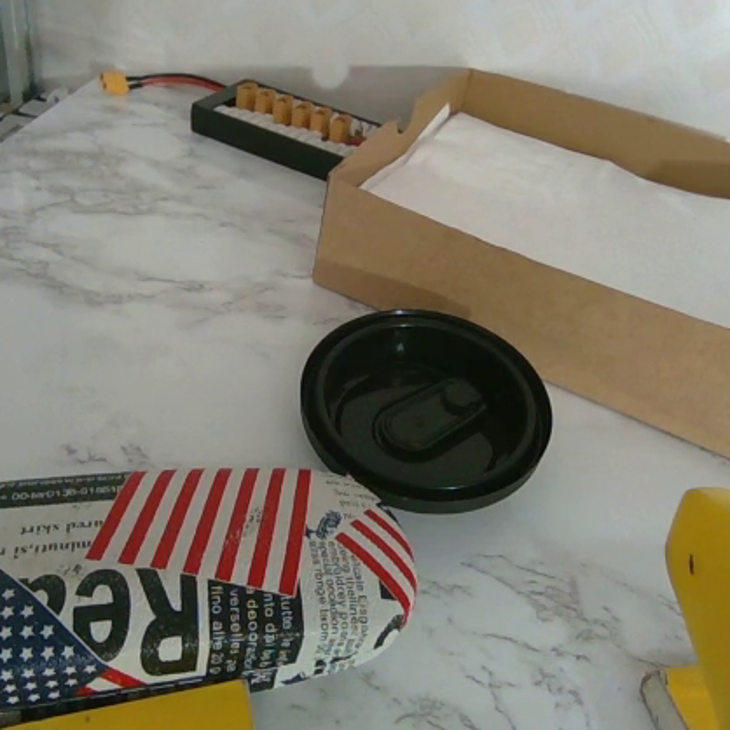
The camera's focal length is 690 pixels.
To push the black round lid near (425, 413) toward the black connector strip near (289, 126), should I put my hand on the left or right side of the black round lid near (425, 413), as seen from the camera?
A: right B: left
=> A
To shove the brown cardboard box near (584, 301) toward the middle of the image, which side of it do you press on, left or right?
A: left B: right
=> B
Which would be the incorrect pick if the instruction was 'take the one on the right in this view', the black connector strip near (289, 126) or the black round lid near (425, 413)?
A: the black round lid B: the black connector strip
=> B
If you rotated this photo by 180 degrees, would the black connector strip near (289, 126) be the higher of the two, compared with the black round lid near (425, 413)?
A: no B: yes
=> A
